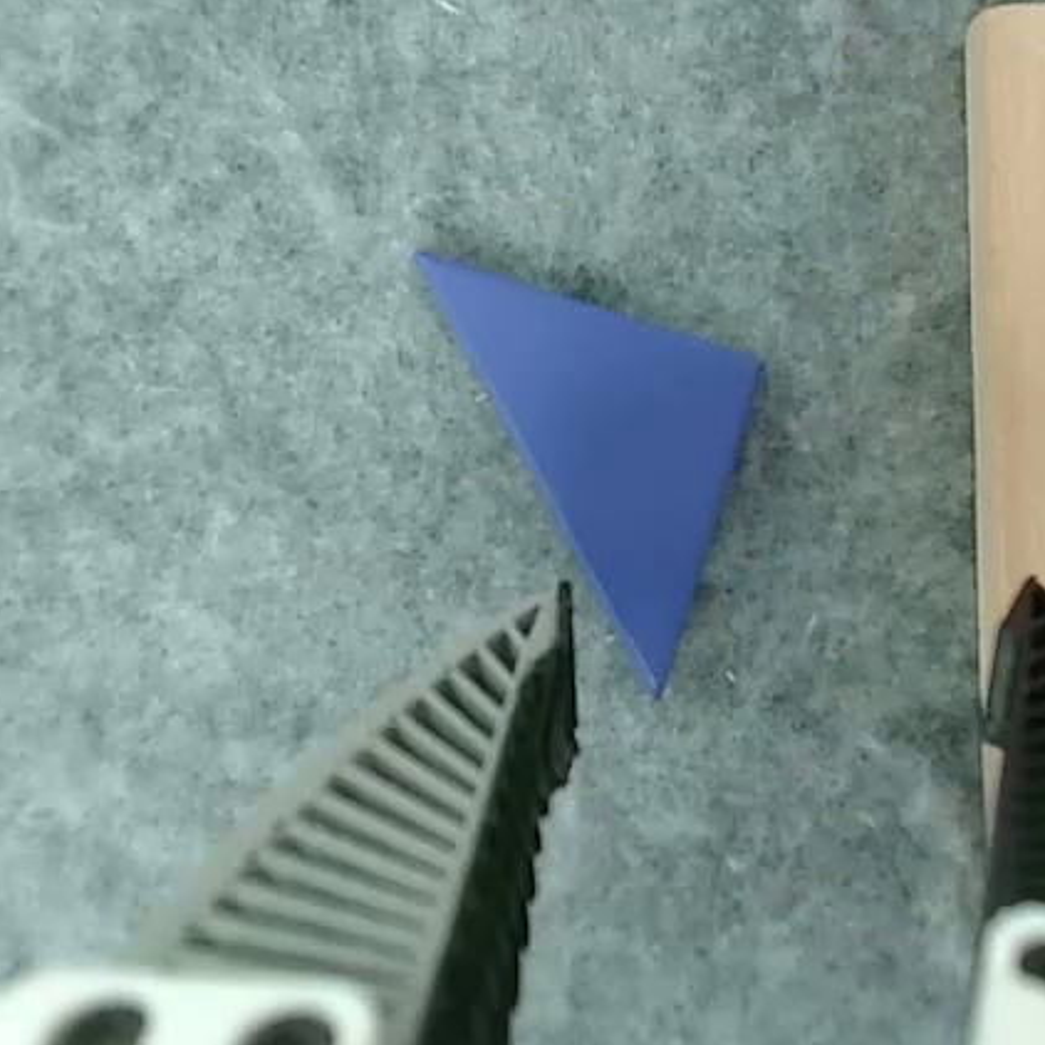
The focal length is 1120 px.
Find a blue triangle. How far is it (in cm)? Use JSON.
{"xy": [607, 434], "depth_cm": 14.7}
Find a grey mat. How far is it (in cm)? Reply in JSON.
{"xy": [199, 174], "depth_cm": 15.0}
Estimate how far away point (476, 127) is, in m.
0.154
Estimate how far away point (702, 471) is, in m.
0.148
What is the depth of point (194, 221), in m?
0.150
